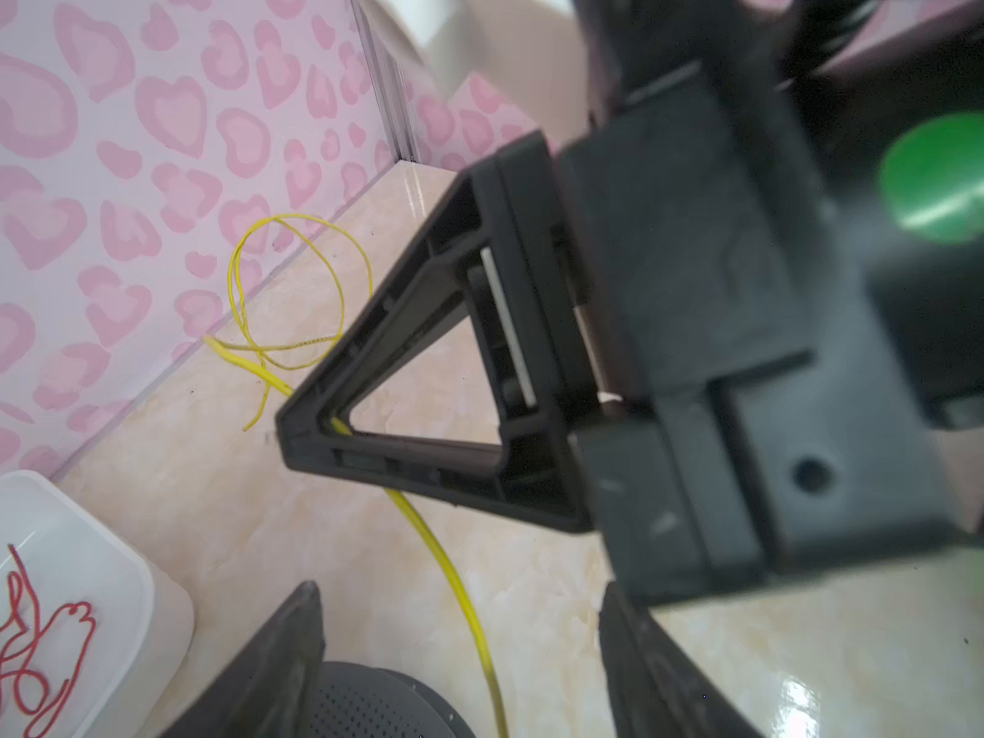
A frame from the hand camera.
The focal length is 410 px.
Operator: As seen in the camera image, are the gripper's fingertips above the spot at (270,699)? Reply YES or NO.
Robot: YES
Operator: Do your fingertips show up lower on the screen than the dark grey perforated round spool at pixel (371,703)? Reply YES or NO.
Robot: NO
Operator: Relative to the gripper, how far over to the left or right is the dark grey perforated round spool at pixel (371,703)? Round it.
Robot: Left: 4 cm
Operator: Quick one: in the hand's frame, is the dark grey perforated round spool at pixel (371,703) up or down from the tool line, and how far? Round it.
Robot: Down: 17 cm
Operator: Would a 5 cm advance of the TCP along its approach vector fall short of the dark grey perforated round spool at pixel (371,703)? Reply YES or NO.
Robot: YES
